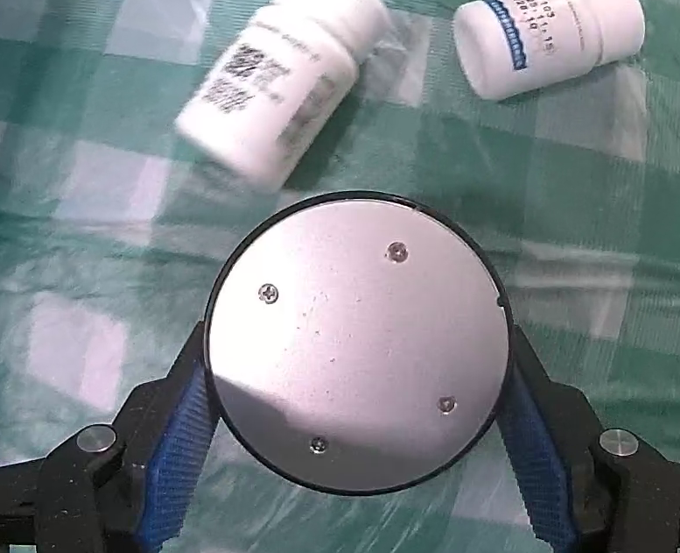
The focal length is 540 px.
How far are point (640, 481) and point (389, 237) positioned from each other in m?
0.065

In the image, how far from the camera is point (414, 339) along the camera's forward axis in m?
0.105

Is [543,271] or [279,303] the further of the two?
[543,271]

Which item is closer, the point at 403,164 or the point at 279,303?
the point at 279,303

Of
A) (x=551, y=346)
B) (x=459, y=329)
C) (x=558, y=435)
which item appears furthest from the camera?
(x=551, y=346)

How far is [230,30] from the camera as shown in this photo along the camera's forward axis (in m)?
0.150

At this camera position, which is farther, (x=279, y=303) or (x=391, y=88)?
(x=391, y=88)

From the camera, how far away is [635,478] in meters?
0.070

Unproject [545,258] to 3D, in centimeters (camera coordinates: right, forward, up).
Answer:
(5.7, 14.2, 0.4)

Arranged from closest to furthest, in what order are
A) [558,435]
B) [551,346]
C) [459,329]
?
[558,435], [459,329], [551,346]

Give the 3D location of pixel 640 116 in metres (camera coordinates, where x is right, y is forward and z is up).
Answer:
(0.090, 0.139, 0.046)

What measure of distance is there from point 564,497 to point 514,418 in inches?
1.16

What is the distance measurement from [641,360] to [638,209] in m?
0.045

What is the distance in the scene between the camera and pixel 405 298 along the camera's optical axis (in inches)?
4.16

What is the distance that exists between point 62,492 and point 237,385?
4.5 cm

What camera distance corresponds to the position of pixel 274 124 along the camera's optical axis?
0.121 meters

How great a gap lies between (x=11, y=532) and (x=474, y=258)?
99 millimetres

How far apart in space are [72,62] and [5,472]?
0.446 ft

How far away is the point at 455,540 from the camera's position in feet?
0.476

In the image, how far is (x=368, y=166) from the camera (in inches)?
5.78

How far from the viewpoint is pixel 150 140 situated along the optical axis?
15.3 cm

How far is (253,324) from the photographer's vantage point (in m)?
0.107

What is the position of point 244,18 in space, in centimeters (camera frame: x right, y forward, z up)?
(-3.0, 15.0, 7.8)
